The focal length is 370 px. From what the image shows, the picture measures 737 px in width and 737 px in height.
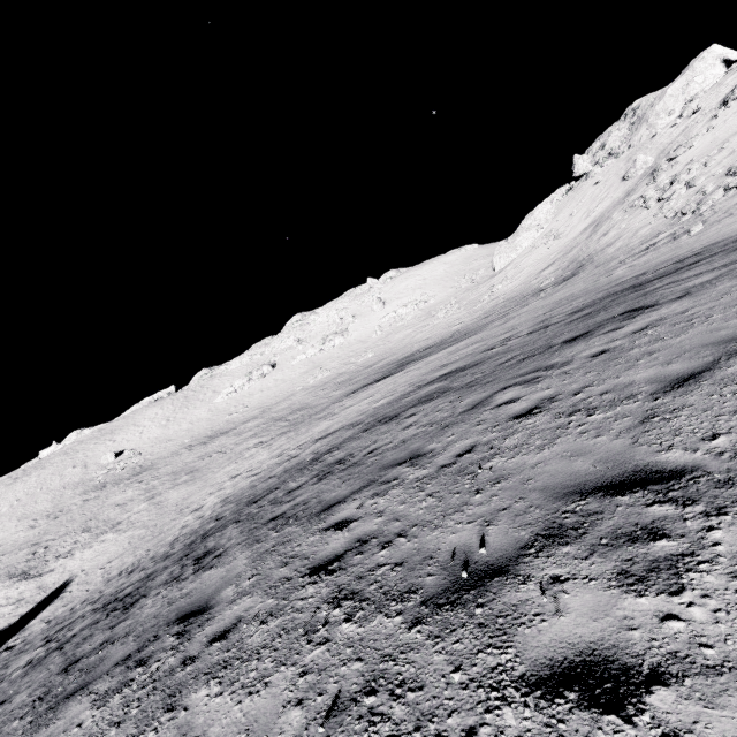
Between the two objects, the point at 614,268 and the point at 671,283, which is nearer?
the point at 671,283

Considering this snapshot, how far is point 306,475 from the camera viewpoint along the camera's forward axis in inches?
449

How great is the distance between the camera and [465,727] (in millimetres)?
2062

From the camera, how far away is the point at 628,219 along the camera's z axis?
35.0 metres

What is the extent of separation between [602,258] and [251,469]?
33581 millimetres

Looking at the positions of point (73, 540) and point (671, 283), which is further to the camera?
point (73, 540)

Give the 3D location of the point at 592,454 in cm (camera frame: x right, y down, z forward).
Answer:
(254, 97, 418)

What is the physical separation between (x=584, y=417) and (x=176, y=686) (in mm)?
5835

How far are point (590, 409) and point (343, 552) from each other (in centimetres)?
404

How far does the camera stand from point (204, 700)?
3.34 metres

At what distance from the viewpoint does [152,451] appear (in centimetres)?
5712

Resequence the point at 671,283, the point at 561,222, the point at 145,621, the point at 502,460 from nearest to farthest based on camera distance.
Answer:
1. the point at 502,460
2. the point at 145,621
3. the point at 671,283
4. the point at 561,222

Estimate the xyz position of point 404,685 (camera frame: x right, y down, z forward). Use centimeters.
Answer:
(24, 212, 246)

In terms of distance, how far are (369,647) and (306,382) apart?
56.7 meters

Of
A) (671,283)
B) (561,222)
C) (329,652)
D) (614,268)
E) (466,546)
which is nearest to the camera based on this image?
(329,652)

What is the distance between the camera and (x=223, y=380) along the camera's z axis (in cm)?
7631

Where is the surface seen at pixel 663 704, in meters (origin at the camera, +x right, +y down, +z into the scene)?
(1.43, 1.63, 1.78)

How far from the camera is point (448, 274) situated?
227 ft

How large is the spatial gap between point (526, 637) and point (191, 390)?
8306 cm

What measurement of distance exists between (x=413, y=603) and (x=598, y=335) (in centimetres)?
879

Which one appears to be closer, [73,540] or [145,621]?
[145,621]

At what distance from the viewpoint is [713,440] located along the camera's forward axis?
3.46 metres

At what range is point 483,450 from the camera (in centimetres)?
580
